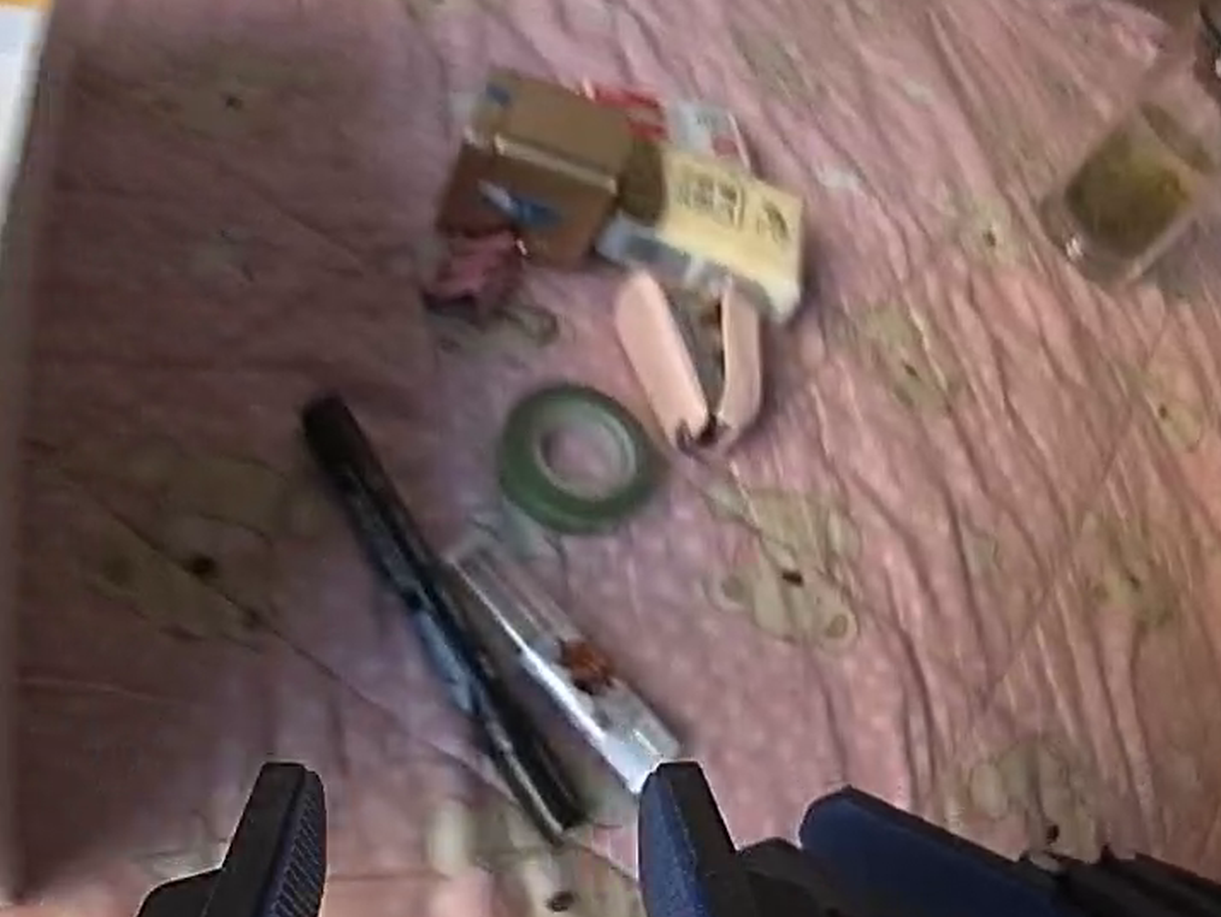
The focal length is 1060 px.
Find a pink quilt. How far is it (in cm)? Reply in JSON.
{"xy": [1042, 555], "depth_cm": 36.2}
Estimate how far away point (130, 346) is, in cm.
29.5
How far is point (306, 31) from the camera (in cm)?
39.0
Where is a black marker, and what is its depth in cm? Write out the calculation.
Position in the image: (366, 493)
Opposite edges: (310, 404), (567, 832)
Size in the image = √((567 − 310)² + (832 − 404)²) = 499 px
Physical size ≈ 13.5 cm
Depth = focal length × physical size ÷ size in the image = 1060 × 13.5 ÷ 499 = 28.7 cm
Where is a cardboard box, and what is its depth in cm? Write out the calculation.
Position in the image: (548, 154)
Opposite edges: (462, 146), (618, 197)
Size in the image = √((618 − 462)² + (197 − 146)²) = 164 px
Physical size ≈ 5.2 cm
Depth = focal length × physical size ÷ size in the image = 1060 × 5.2 ÷ 164 = 33.6 cm
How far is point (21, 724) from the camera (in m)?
0.23
